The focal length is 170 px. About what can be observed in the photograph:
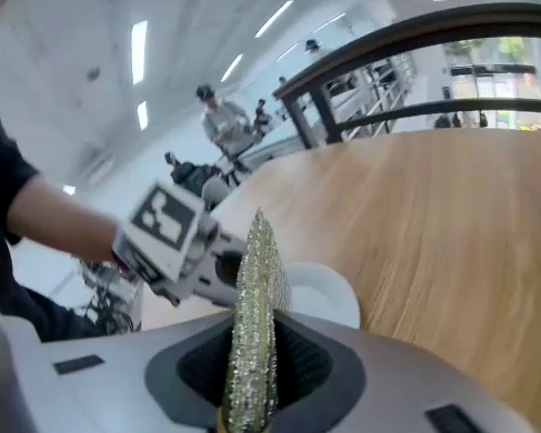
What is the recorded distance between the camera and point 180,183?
5.630ft

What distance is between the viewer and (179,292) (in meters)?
0.140

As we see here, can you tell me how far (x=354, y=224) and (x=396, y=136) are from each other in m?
0.331

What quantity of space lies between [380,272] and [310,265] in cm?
9.0

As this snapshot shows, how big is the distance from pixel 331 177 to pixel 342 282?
0.286 m

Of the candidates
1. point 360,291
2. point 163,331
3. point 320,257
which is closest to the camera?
point 163,331

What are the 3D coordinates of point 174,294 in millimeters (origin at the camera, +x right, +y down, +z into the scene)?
(-92, 75, 137)

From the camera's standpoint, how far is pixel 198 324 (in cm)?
7.3

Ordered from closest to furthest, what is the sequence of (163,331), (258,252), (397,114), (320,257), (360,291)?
1. (163,331)
2. (258,252)
3. (360,291)
4. (320,257)
5. (397,114)

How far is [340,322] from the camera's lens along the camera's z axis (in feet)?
0.495

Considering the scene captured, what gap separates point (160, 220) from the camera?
133 mm

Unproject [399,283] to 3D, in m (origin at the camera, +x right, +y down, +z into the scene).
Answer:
(0.140, 0.069, 0.148)

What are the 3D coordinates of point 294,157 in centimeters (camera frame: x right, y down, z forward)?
(10.3, -24.8, 68.4)

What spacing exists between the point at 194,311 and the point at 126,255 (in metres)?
0.219

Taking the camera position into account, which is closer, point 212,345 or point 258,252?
point 212,345

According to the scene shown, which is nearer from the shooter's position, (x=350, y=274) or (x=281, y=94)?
(x=350, y=274)

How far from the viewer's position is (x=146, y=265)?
0.413 feet

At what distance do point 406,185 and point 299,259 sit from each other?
8.65 inches

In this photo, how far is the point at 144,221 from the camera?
122mm

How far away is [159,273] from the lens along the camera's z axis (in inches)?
5.12

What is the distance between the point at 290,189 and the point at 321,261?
0.916ft

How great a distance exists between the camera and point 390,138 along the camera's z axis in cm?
38.2
